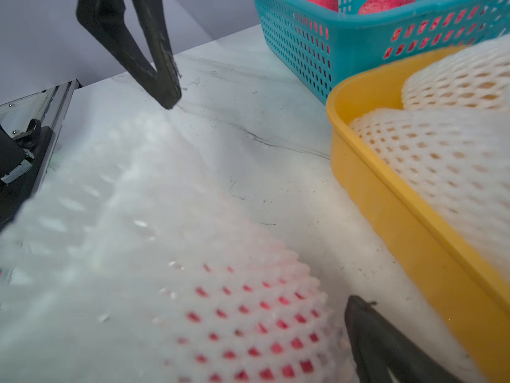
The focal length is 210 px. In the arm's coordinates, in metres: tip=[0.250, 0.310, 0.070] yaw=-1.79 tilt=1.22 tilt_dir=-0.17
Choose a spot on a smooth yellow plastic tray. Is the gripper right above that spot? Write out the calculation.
Smooth yellow plastic tray: pixel (486, 313)
Spot straight below the gripper: (253, 337)
Gap right in the picture ≈ 0.099 m
Gap up in the picture ≈ -0.004 m
Picture right, in the arm's axes = (cos(yaw), sin(yaw)) = (cos(-1.79), sin(-1.79)) = (-0.217, -0.976)
Picture up, in the arm's axes = (-sin(yaw), cos(yaw)) = (0.976, -0.217)
Move = gap right · picture right + gap up · picture up = 0.099 · (-0.217, -0.976) + (-0.004) · (0.976, -0.217) = (-0.025, -0.096) m
Target = tip + move = (0.250, 0.310) + (-0.025, -0.096) = (0.225, 0.214) m
Distance to move = √((-0.025)² + (-0.096)²) = 0.099 m
Lined up (within 0.02 m)? 0.099 ≥ 0.02, so no
